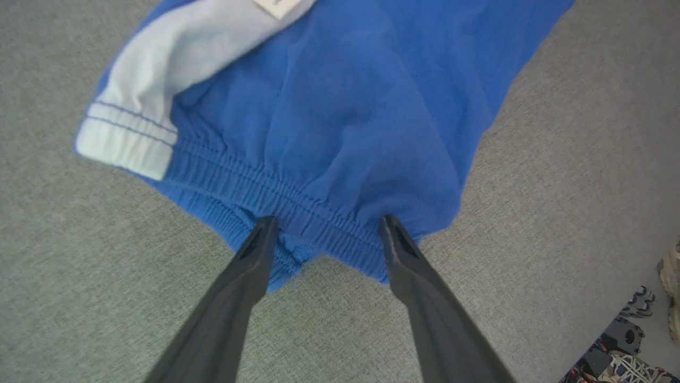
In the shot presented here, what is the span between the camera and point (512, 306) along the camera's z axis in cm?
16.4

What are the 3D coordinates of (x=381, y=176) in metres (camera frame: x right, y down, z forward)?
(0.021, -0.003, 0.126)

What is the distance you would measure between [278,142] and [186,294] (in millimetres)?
92

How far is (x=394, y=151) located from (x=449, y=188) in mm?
37

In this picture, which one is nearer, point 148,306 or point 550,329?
point 148,306

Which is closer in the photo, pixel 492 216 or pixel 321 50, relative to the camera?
pixel 321 50

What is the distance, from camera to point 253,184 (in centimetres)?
11.4

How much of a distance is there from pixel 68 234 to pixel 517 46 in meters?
0.28

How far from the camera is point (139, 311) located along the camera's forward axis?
0.13 meters

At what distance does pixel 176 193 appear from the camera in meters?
0.12

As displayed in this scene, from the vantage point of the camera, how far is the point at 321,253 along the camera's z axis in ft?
0.42

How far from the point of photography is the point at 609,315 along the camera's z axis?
0.19m

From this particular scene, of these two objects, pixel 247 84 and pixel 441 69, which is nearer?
pixel 247 84

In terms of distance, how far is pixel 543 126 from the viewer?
0.17 meters

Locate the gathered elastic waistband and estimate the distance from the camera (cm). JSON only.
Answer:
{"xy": [250, 183], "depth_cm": 11.3}

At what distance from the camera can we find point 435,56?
14.5 centimetres

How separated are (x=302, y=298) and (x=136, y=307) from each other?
0.272ft

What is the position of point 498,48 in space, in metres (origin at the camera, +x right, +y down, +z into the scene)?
(0.098, -0.083, 0.158)
